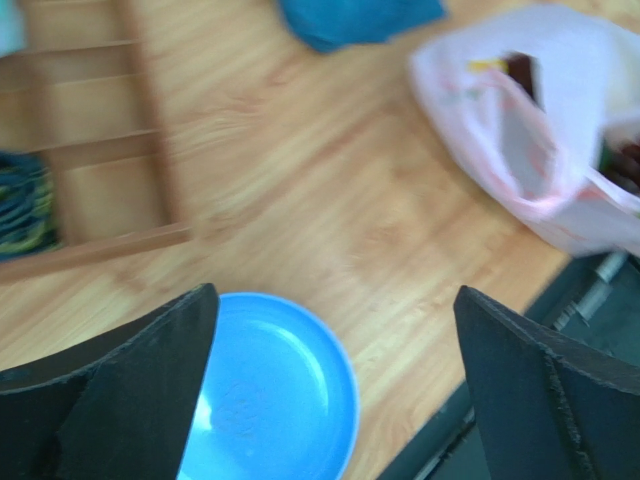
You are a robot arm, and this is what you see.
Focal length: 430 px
Need the farther of the spot at pixel x=105, y=157 and the spot at pixel x=20, y=247 from the camera.
=> The spot at pixel x=105, y=157.
Need the farther of the crinkly translucent pink plastic bag at x=557, y=190 and the spot at pixel x=378, y=294 from the camera.
=> The spot at pixel x=378, y=294.
Need the farther of the spot at pixel x=544, y=180 and the spot at pixel x=555, y=244 from the camera.
=> The spot at pixel x=555, y=244.
Now find how far the crinkly translucent pink plastic bag at x=557, y=190 is from the spot at pixel x=20, y=247.
=> ~0.379 meters.
For this image, determine the depth of the spot at pixel x=175, y=268.
=> ~0.395 meters.
Find the depth of the spot at pixel x=340, y=34.
=> ~0.450 meters.
How far is it from the spot at pixel x=544, y=180 over to the spot at pixel x=105, y=157?
=> ~0.357 meters.
